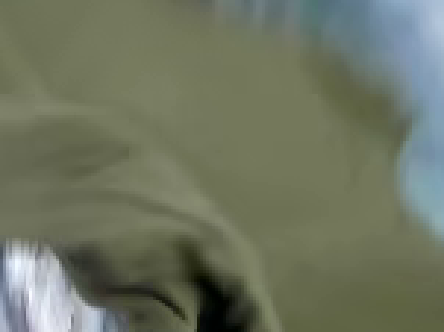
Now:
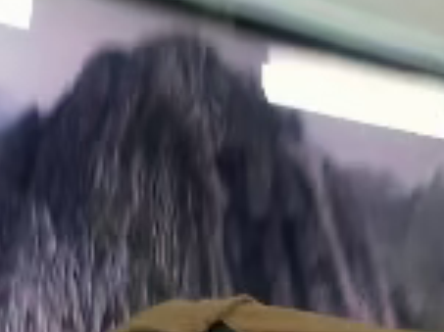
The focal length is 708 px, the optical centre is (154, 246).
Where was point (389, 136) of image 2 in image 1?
out of view
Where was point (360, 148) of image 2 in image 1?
out of view
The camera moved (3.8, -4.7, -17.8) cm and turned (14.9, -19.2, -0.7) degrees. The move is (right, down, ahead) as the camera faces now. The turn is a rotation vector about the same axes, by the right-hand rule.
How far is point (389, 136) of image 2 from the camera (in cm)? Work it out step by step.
Match in image 1: out of view, so can't triangulate
Estimated depth ≈ 92.0 cm
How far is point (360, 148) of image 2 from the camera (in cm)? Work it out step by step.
Match in image 1: out of view, so can't triangulate
Estimated depth ≈ 88.8 cm
